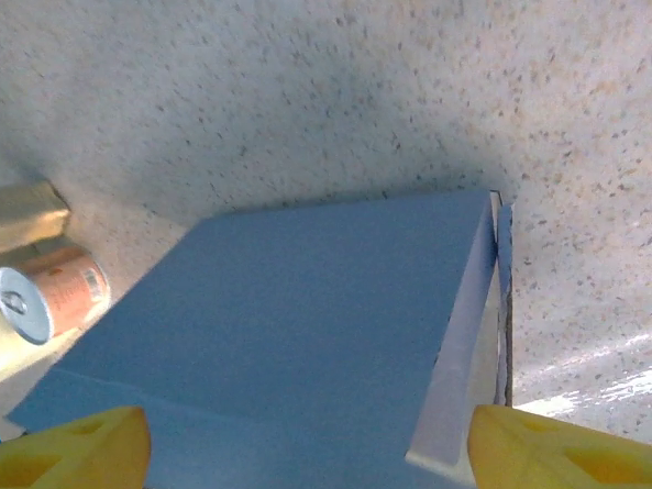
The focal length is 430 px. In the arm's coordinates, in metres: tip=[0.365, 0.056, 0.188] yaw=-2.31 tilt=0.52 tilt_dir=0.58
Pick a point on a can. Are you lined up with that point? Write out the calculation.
Can: at (50, 296)
Going straight down, the gripper lands at: (399, 313)
Error right in the image ≈ -0.308 m
Error up in the image ≈ -0.071 m (as if seen from straight overhead; perspective puts the point's pixel above the landing spot)
Image right, in the arm's axes = (cos(yaw), sin(yaw)) = (cos(-2.31), sin(-2.31)) = (-0.674, -0.739)
Image up, in the arm's axes = (-sin(yaw), cos(yaw)) = (0.739, -0.674)
Move = error right × image right + error up × image up = -0.308 × (-0.674, -0.739) + (-0.071) × (0.739, -0.674) = (0.155, 0.275) m
Target = tip + move = (0.365, 0.056) + (0.155, 0.275) = (0.520, 0.331) m
Length of the move = √(0.155² + 0.275²) = 0.316 m
Lined up (within 0.02 m)? 0.316 ≥ 0.02, so no
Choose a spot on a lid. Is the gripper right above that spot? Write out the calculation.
Lid: at (22, 304)
Going straight down, the gripper lands at: (399, 313)
Error right in the image ≈ -0.345 m
Error up in the image ≈ -0.085 m (as if seen from straight overhead; perspective puts the point's pixel above the landing spot)
Image right, in the arm's axes = (cos(yaw), sin(yaw)) = (cos(-2.31), sin(-2.31)) = (-0.674, -0.739)
Image up, in the arm's axes = (-sin(yaw), cos(yaw)) = (0.739, -0.674)
Move = error right × image right + error up × image up = -0.345 × (-0.674, -0.739) + (-0.085) × (0.739, -0.674) = (0.170, 0.312) m
Target = tip + move = (0.365, 0.056) + (0.170, 0.312) = (0.535, 0.368) m
Length of the move = √(0.170² + 0.312²) = 0.355 m
Lined up (within 0.02 m)? 0.355 ≥ 0.02, so no
